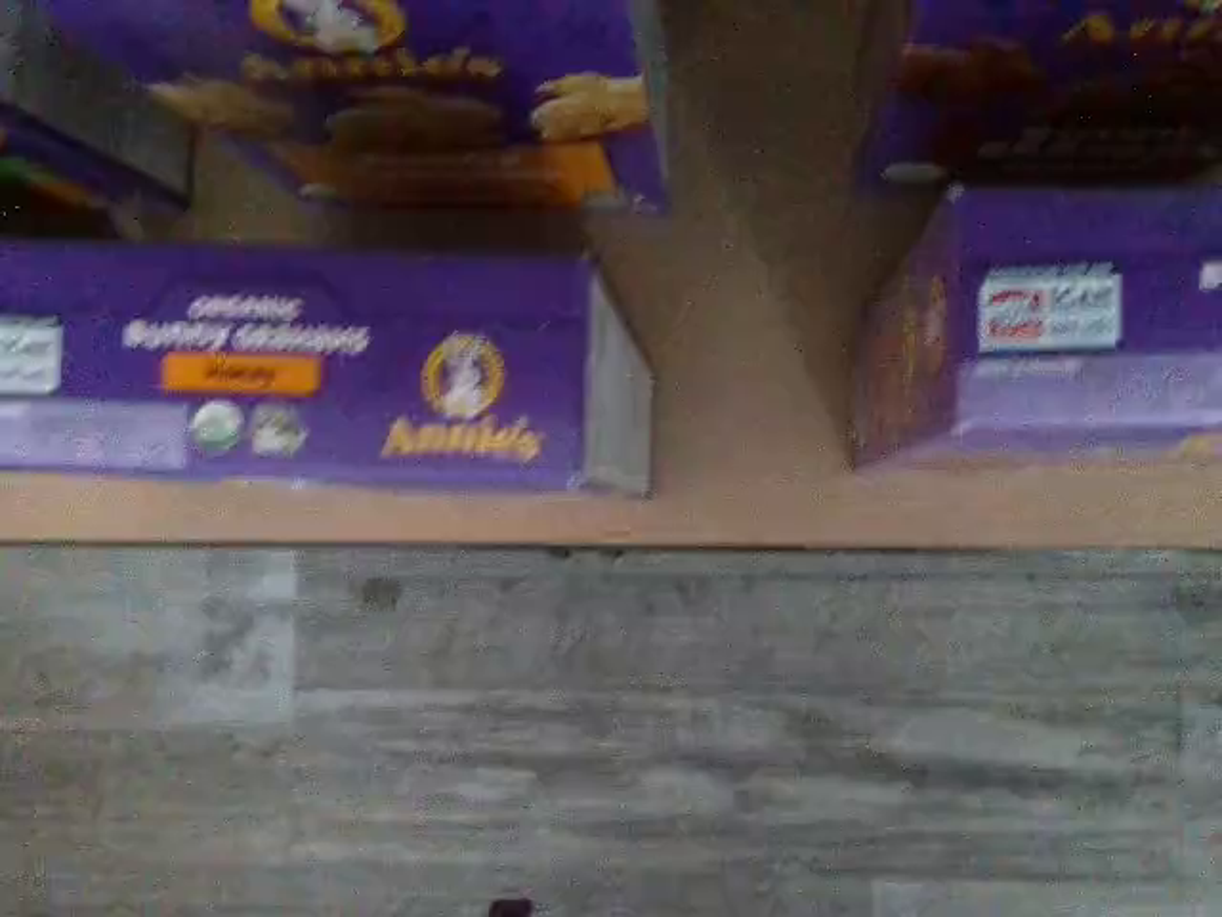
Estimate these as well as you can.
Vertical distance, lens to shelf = 16.8 inches
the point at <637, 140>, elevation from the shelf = 3.2 inches
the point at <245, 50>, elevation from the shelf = 6.0 inches
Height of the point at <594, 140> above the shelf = 3.3 inches
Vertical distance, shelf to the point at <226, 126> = 3.9 inches
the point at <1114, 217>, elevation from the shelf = 8.0 inches
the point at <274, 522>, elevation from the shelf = 0.0 inches
